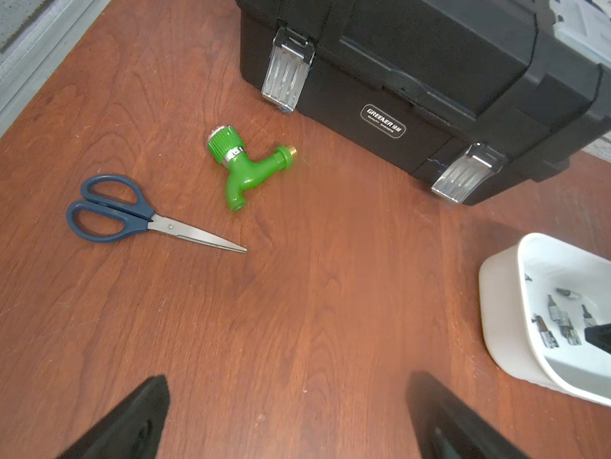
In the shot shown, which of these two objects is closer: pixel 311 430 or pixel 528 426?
pixel 311 430

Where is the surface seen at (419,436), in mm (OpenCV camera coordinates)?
(38, 66, 88)

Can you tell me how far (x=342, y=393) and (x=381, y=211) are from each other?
0.693 feet

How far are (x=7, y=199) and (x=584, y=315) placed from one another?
2.354 ft

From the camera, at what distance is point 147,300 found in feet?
0.74

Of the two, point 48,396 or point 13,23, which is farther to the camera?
point 13,23

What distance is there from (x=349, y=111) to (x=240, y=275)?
240 mm

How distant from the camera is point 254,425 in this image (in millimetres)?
220

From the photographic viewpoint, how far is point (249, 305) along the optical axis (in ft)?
0.84

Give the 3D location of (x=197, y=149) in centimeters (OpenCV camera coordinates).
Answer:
(-12.9, -8.8, 29.9)

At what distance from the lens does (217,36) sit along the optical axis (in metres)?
0.38

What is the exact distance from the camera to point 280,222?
0.981ft

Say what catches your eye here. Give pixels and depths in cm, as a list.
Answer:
- bare bench [286,317]: 26.3 cm

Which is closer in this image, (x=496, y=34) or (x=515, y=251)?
(x=496, y=34)

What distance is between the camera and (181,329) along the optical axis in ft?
0.75

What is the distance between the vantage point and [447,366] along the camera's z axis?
0.987 ft

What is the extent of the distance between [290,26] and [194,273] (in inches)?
10.20

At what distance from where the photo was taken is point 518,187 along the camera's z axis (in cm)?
47.3
